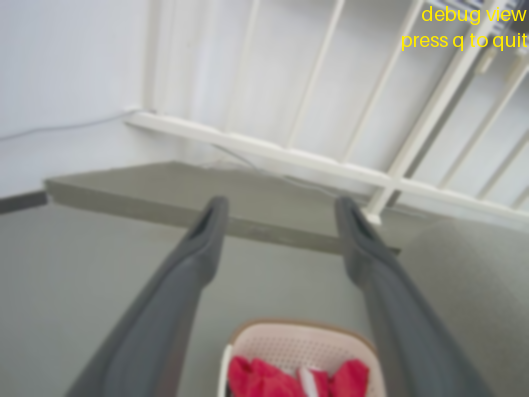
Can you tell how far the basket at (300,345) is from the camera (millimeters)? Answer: 498 mm.
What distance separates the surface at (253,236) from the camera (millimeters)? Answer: 807 mm.
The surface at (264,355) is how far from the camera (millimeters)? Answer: 502 mm.
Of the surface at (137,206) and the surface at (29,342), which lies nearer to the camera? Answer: The surface at (29,342).
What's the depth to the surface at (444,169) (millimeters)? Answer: 1072 mm.
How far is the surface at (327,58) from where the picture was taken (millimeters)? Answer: 880 mm.
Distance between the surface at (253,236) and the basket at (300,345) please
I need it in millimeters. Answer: 361 mm.
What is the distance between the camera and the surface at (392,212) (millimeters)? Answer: 1076 mm.
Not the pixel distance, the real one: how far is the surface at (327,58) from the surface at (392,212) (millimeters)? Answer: 642 mm.
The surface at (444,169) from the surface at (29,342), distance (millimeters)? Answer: 1355 mm.
